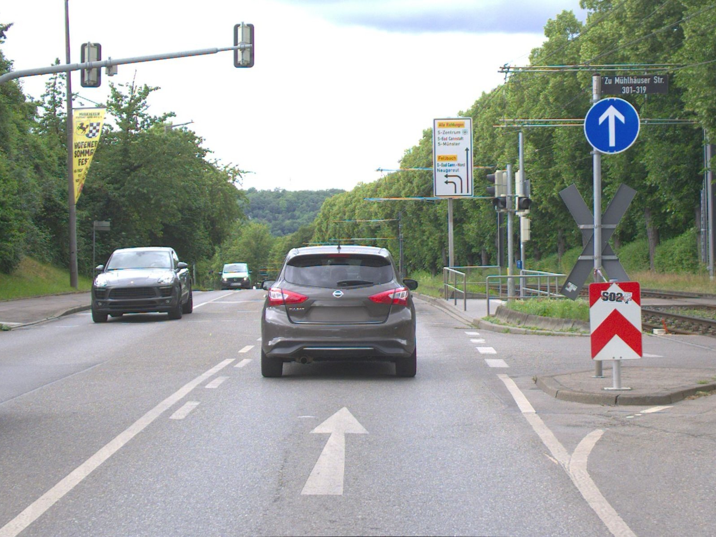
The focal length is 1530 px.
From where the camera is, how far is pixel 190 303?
112 feet

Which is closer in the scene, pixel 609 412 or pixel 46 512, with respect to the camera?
pixel 46 512

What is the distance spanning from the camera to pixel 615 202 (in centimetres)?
7263

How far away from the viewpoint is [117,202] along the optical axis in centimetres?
7111

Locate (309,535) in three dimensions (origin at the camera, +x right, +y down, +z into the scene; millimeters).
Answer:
(-253, 1388, 8025)

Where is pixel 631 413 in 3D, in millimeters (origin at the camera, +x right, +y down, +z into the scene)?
(2576, 1359, 14447)

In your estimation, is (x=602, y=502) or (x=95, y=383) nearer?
(x=602, y=502)

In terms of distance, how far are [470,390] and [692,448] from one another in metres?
4.76

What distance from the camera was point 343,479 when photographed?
32.5 feet

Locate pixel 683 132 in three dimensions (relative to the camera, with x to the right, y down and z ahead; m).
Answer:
(12.30, -5.10, 57.82)

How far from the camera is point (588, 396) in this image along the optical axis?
14506 mm

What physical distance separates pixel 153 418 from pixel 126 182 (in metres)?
57.2

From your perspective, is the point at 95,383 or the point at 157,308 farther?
the point at 157,308

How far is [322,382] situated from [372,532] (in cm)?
854

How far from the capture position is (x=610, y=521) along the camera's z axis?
8.51m

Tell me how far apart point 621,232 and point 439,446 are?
210ft

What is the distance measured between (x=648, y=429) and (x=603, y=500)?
11.7 ft

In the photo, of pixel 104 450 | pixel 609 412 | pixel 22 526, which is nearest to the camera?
pixel 22 526

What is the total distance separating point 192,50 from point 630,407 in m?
20.4

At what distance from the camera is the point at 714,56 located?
161 feet

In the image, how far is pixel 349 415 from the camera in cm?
1350

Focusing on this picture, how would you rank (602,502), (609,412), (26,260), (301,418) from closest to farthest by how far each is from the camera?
(602,502)
(301,418)
(609,412)
(26,260)

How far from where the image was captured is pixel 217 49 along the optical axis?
33.0 m
